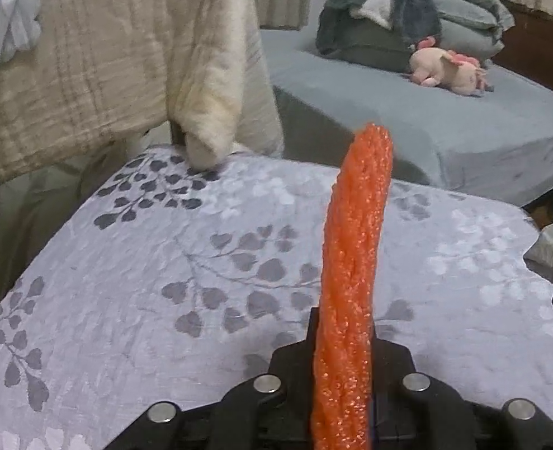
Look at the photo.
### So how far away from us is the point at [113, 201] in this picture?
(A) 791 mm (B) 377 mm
B

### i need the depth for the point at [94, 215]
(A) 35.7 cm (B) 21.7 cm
A

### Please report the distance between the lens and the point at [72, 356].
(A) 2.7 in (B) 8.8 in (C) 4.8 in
B

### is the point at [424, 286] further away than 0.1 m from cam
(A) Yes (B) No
A

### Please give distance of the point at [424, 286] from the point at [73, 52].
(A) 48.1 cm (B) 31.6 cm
A

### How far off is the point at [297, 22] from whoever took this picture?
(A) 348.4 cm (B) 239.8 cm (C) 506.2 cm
B

